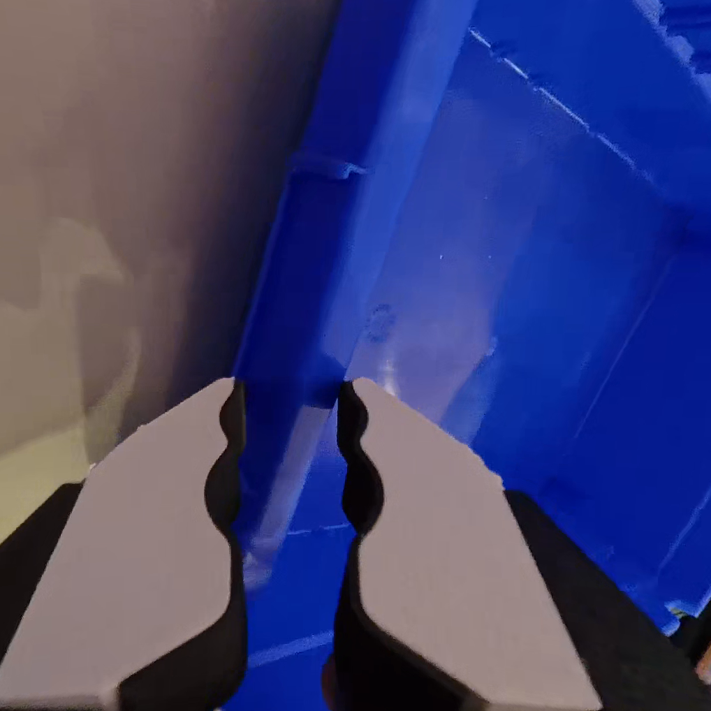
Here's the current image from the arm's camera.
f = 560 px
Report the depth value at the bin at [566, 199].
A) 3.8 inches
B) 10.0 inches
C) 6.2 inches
B)

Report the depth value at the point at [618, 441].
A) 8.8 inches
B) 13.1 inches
B)

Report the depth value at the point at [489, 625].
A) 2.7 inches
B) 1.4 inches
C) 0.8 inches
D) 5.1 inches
A)

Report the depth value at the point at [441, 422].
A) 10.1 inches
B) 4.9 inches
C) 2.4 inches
A)

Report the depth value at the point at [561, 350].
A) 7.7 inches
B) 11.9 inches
B)

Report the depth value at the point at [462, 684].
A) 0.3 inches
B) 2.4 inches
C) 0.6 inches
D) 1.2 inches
B)

